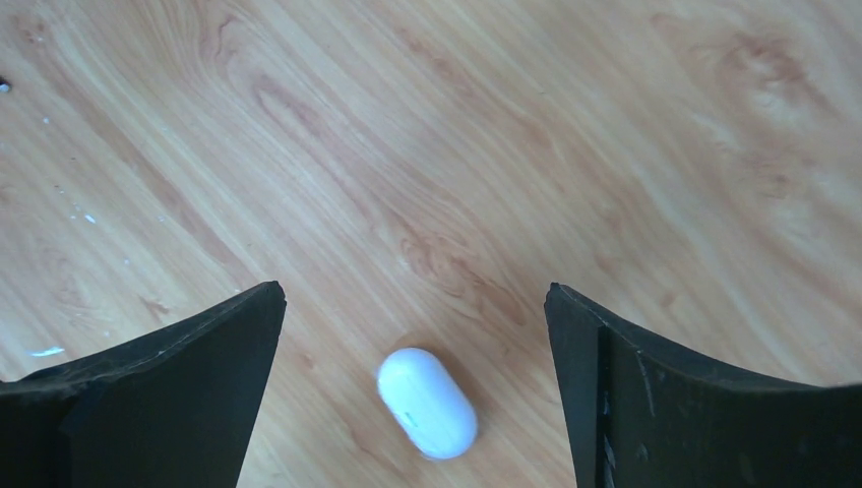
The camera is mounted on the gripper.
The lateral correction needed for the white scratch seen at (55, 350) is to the left.
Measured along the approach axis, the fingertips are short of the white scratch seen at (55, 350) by 54 millimeters.
